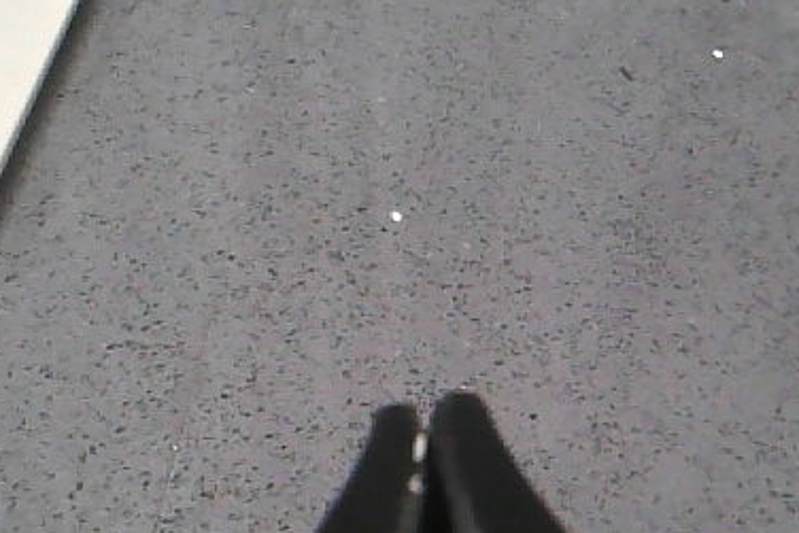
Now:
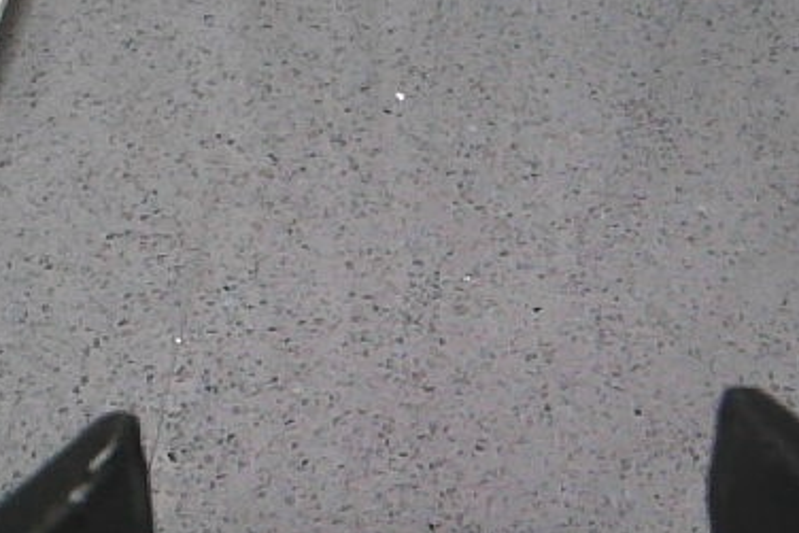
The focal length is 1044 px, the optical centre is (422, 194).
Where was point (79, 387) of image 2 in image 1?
[74, 493]
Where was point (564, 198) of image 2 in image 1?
[557, 311]
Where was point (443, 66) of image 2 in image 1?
[437, 189]
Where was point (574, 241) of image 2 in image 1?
[568, 351]
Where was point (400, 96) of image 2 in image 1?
[396, 216]
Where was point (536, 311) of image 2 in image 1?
[533, 418]
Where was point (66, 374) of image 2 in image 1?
[62, 480]
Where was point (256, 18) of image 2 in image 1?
[258, 146]
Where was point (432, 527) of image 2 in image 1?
out of view
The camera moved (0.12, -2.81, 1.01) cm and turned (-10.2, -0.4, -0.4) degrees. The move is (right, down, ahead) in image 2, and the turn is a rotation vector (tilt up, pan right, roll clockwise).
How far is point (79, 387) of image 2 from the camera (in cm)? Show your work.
Match in image 1: (74, 493)
Lens distortion: small
Without the rotation = (74, 493) rotated by (10.2, 0.4, 0.4) degrees = (92, 297)
Parallax in y = 297 - 387 = -90 px
Pixels from centre = 297 - 194 = 103 px
Depth = (focal length · move down - pixels from centre · move ahead) / parallax = (1044 · (-2.81) - 103 · 1.01) / (-90) = (-2933.64 - 104.03) / (-90) = -3037.67 / (-90) = 33.8 cm
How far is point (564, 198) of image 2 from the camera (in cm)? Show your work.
Match in image 1: (557, 311)
Lens distortion: small
Without the rotation = (557, 311) rotated by (10.2, 0.4, 0.4) degrees = (564, 126)
Parallax in y = 126 - 198 = -72 px
Pixels from centre = 126 - 194 = -68 px
Depth = (focal length · move down - pixels from centre · move ahead) / parallax = (1044 · (-2.81) - (-68) · 1.01) / (-72) = (-2933.64 - (-68.68)) / (-72) = -2864.96 / (-72) = 39.8 cm
